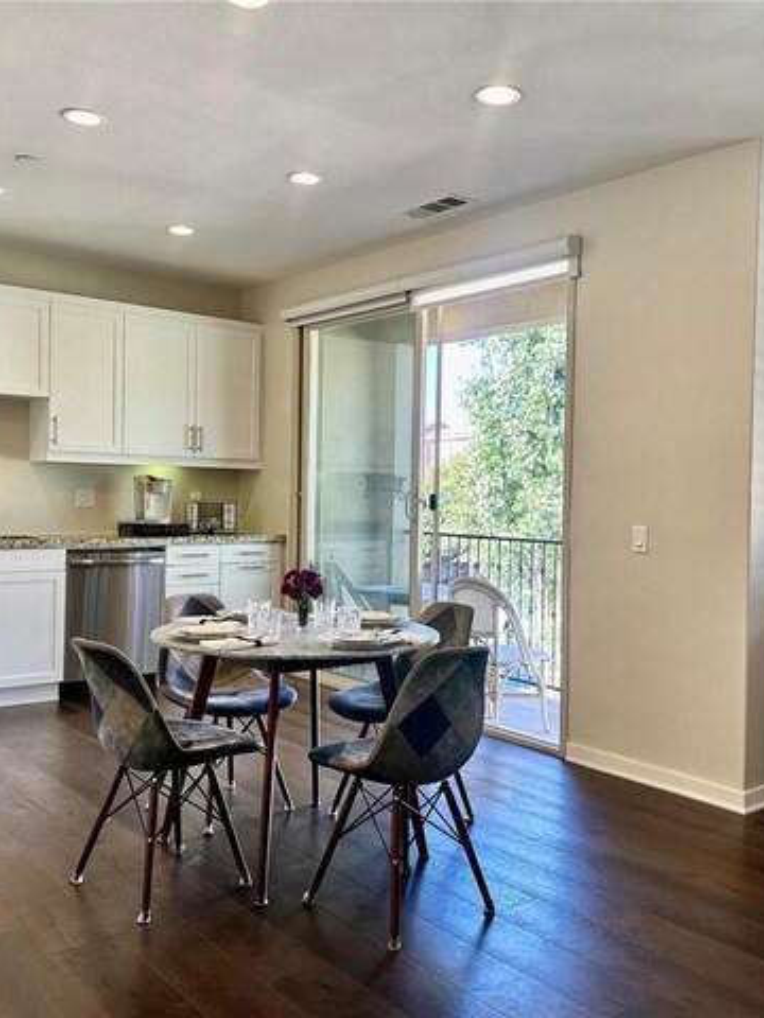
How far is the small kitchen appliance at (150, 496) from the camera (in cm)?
619.5
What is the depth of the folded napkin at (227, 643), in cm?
293.6
